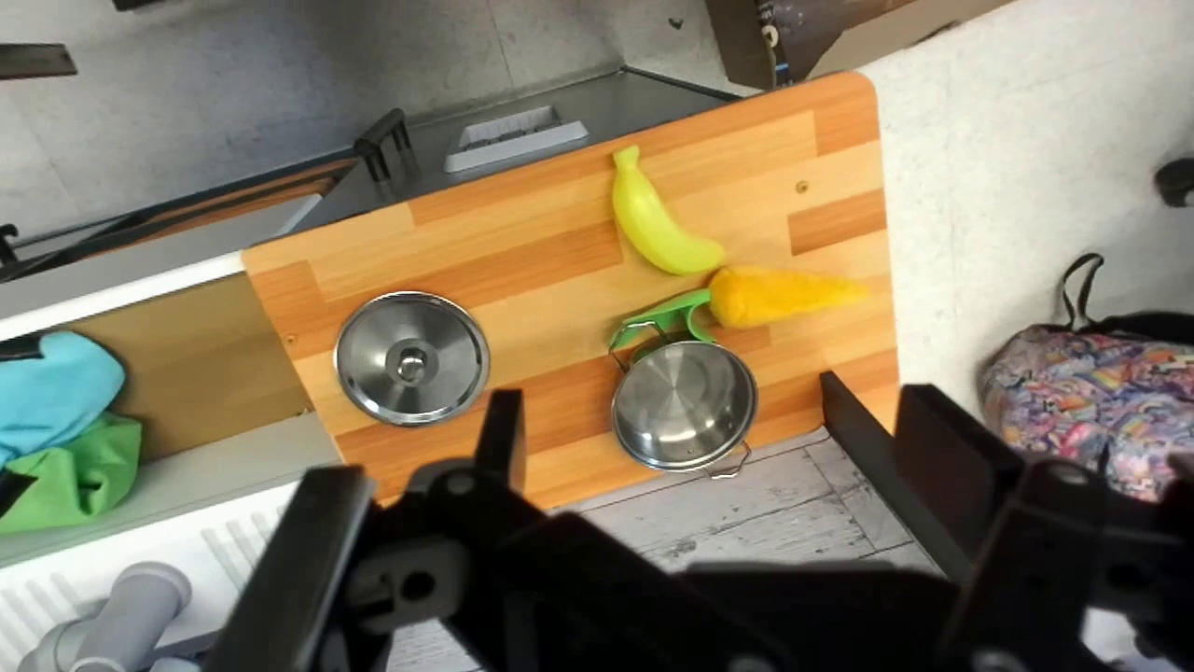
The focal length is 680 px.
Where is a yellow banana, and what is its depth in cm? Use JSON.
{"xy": [682, 253], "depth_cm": 42.3}
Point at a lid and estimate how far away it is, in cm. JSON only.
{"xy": [412, 348], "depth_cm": 44.9}
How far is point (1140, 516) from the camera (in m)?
0.10
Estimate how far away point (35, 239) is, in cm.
94.6
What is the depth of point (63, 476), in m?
0.47
